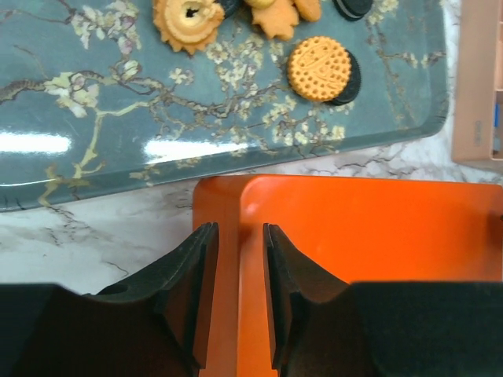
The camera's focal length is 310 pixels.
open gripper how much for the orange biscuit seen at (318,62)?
5.0 cm.
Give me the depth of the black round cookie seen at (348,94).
26.1 cm.
